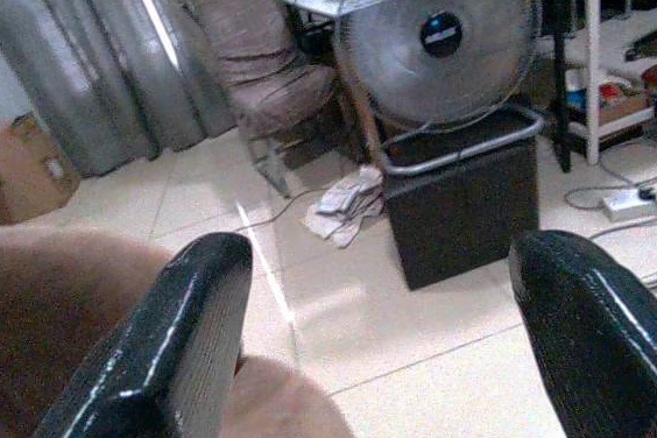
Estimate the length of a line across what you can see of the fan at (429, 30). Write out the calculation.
Real span ≈ 43.7 cm
Opposite edges: (336, 30), (539, 30)
Apparent span = 539 − 336 = 203 px
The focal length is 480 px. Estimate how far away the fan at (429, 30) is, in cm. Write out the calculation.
Depth = focal length × real span ÷ apparent span = 480 × 43.7 ÷ 203 = 103.3 cm
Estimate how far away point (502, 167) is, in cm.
106.6
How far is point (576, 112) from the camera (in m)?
1.413
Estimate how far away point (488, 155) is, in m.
1.067
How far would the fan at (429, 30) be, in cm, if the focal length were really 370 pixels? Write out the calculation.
Depth = focal length × real span ÷ apparent span = 370 × 43.7 ÷ 203 = 79.7 cm
